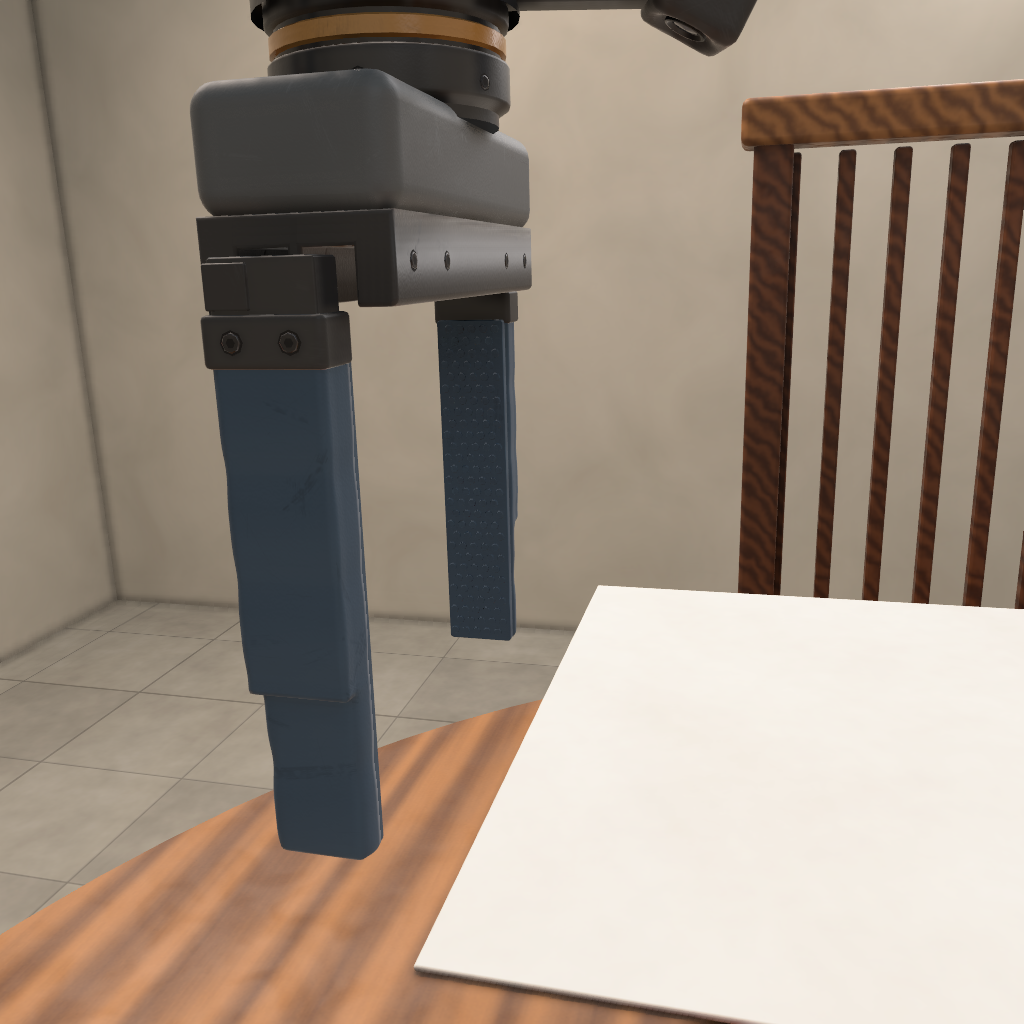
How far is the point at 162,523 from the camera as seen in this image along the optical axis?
3.193 meters

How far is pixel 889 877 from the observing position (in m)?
0.539

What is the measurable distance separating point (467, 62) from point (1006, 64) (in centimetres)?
256.2

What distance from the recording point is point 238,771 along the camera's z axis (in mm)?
2156

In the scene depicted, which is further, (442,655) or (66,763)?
(442,655)

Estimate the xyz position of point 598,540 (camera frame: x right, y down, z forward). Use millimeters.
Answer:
(262, 86, 2826)

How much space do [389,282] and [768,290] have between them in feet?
4.561

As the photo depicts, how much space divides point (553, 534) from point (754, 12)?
150.5 cm

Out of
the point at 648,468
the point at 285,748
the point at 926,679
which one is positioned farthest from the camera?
the point at 648,468

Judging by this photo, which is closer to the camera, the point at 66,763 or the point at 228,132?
the point at 228,132

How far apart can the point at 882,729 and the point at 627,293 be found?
6.775ft

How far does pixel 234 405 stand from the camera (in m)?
0.195

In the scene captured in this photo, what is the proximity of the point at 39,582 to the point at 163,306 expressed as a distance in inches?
37.78

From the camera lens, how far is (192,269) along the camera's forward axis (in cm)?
292.5

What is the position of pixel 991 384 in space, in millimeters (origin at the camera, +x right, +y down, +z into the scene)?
(747, -199, 1452)

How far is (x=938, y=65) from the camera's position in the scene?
90.46 inches

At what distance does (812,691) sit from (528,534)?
83.28 inches

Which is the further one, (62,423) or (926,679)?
(62,423)

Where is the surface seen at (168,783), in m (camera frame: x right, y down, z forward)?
(-0.779, 0.615, 2.114)

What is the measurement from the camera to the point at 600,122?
2.522 meters

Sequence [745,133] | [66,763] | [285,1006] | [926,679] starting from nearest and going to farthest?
[285,1006]
[926,679]
[745,133]
[66,763]

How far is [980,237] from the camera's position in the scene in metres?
2.371

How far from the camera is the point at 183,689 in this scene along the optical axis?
259.0 centimetres
